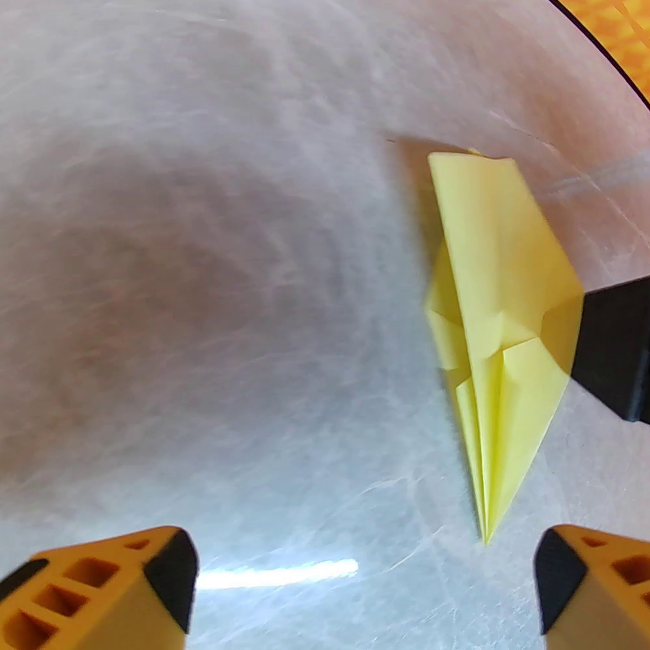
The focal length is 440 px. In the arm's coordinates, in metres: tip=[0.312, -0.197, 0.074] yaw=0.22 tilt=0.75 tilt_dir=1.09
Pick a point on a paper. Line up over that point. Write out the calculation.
Paper: pixel (504, 297)
Spot straight below the gripper: (235, 473)
Offset right in the picture ~ 0.119 m
Offset up in the picture ~ 0.070 m
Picture right, in the arm's axes = (cos(yaw), sin(yaw)) = (cos(0.22), sin(0.22)) = (0.976, 0.218)
Picture up, in the arm's axes = (-sin(yaw), cos(yaw)) = (-0.218, 0.976)
Move = offset right * picture right + offset up * picture up = 0.119 * (0.976, 0.218) + 0.070 * (-0.218, 0.976) = (0.101, 0.094) m
New position = tip + move = (0.312, -0.197) + (0.101, 0.094) = (0.413, -0.103) m
Length of the move = sqrt(0.101**2 + 0.094**2) = 0.138 m
Lined up before moving (within 0.02 m)? 0.138 >= 0.02, so no
